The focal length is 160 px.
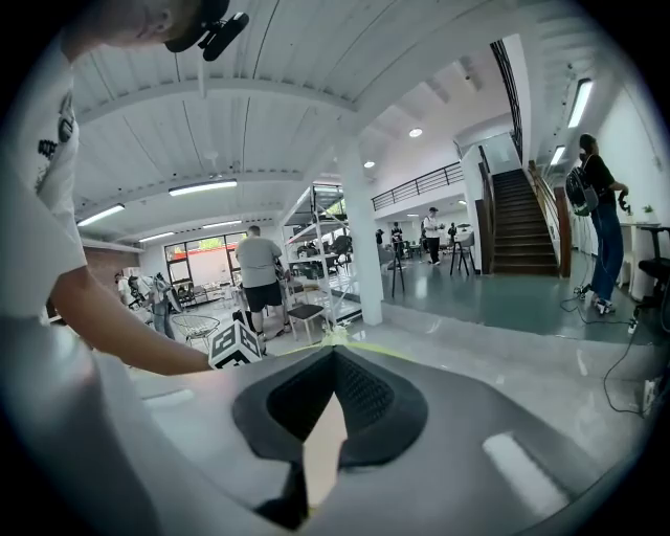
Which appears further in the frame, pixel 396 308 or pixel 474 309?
pixel 396 308

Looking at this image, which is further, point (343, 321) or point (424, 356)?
point (343, 321)

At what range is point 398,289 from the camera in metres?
2.387

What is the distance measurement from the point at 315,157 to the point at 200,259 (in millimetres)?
4758

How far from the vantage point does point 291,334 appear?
6.862 feet

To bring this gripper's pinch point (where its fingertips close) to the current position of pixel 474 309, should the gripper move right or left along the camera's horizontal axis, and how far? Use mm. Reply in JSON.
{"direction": "right", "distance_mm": 1428}

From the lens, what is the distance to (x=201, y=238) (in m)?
4.154

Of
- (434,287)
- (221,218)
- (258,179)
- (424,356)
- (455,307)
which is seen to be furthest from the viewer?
(221,218)

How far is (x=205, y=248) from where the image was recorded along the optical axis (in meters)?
4.294

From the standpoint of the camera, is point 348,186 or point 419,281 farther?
point 419,281

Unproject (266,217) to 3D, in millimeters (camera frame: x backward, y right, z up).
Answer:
(-4659, -2209, 1632)

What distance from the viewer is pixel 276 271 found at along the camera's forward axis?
2251mm

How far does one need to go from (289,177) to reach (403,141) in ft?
18.923

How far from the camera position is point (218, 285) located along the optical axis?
4.507 meters

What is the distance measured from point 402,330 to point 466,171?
9.364 feet

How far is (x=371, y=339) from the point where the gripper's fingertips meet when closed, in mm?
1820

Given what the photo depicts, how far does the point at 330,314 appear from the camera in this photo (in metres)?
2.081

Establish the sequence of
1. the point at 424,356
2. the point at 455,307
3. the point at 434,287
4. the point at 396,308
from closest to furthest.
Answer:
1. the point at 424,356
2. the point at 455,307
3. the point at 396,308
4. the point at 434,287

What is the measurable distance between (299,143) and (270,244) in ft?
5.416

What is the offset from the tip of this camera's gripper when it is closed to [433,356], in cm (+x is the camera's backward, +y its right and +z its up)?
(-111.6, 91.3, -76.2)

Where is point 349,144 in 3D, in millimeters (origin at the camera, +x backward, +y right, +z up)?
(-1771, 171, 1627)

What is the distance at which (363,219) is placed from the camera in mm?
1903

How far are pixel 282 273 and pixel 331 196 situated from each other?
1.343 m

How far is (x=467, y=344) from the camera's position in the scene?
115.1 centimetres

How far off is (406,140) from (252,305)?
7839 millimetres

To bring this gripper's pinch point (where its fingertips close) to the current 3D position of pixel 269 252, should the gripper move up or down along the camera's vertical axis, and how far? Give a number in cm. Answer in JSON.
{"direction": "up", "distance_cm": 27.0}

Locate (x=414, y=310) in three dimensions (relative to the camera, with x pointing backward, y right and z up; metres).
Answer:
(-1.628, 0.866, -0.465)
